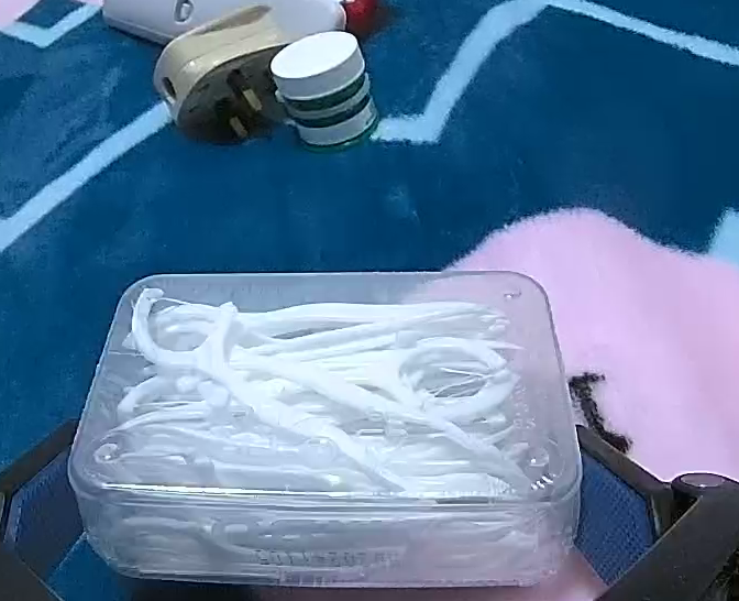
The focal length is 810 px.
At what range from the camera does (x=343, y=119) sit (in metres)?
0.273

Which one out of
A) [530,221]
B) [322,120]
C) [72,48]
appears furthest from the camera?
[72,48]

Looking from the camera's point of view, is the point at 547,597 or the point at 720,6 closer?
the point at 547,597

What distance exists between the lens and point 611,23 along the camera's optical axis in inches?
12.20

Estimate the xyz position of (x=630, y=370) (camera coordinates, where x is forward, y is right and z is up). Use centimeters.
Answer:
(18.3, 6.0, -1.7)

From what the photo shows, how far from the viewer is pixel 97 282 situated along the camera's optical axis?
0.240m

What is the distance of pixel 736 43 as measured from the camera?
297 millimetres

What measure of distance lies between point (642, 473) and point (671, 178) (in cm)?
15.5

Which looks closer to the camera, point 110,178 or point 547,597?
point 547,597

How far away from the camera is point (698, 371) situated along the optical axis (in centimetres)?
18.3

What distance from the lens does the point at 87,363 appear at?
217mm

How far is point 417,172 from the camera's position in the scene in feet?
0.841

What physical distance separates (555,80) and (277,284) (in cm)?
17.6

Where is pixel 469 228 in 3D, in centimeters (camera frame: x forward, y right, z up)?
(23.4, 2.9, 2.0)

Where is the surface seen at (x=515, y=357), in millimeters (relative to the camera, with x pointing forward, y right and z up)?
(130, 23, -9)

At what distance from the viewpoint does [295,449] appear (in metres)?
0.119

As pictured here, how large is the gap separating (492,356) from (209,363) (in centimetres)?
4.6

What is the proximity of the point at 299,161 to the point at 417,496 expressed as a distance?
17.8 centimetres

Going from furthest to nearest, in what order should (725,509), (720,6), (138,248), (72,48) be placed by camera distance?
(72,48) > (720,6) > (138,248) > (725,509)

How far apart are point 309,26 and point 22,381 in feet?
0.551

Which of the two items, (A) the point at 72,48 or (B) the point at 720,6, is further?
(A) the point at 72,48

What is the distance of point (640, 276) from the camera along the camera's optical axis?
20.5 centimetres

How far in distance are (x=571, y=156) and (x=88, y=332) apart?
0.509 ft
